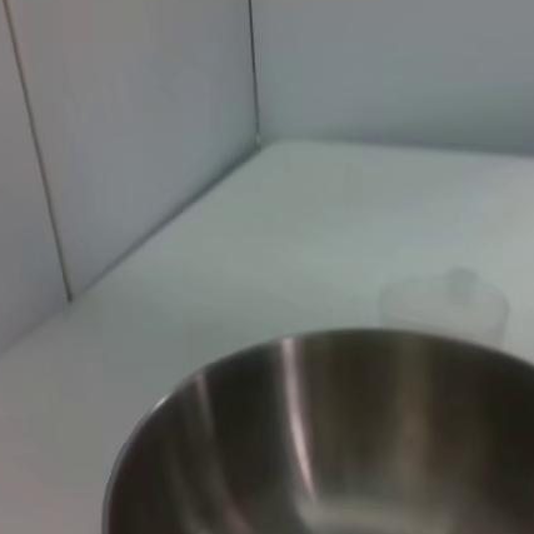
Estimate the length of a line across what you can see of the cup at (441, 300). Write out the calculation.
Actual span ≈ 8.7 cm
Edge pixels: (383, 289), (508, 313)
Span in the image = sqrt((508 - 383)^2 + (313 - 289)^2) = 127 px
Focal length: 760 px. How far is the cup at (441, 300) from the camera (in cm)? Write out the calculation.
Distance from the camera = focal length * actual span / span in the image = 760 * 8.7 / 127 = 52.1 cm
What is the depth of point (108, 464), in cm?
44.5
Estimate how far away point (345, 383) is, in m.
0.39
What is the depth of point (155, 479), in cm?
34.1
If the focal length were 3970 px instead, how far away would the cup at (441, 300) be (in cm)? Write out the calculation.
Distance from the camera = focal length * actual span / span in the image = 3970 * 8.7 / 127 = 272.0 cm
